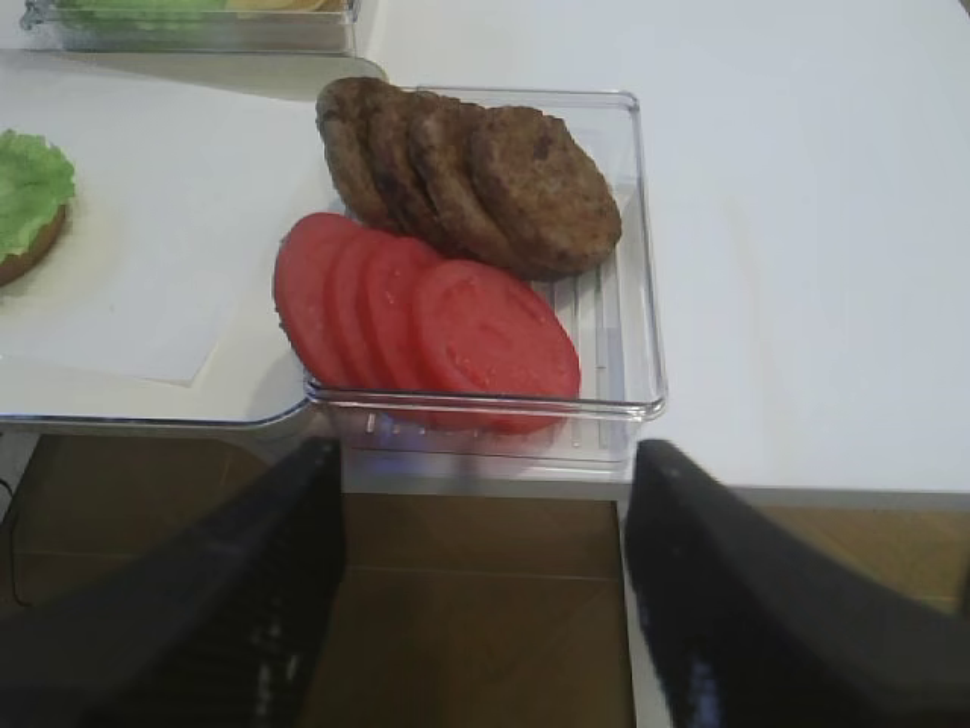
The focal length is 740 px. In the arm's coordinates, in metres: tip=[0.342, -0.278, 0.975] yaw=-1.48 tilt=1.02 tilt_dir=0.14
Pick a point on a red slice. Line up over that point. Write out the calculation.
Red slice: at (490, 337)
Where the gripper would land: (522, 701)
Offset right in the image ≈ -0.008 m
Offset up in the image ≈ 0.130 m
Image right, in the arm's axes = (cos(yaw), sin(yaw)) = (cos(-1.48), sin(-1.48)) = (0.091, -0.996)
Image up, in the arm's axes = (-sin(yaw), cos(yaw)) = (0.996, 0.091)
Move = offset right · image right + offset up · image up = -0.008 · (0.091, -0.996) + 0.130 · (0.996, 0.091) = (0.129, 0.020) m
New position = tip + move = (0.342, -0.278) + (0.129, 0.020) = (0.471, -0.258) m
Length of the move = √(0.129² + 0.020²) = 0.131 m
Lined up before moving (within 0.02 m)? 0.131 ≥ 0.02, so no
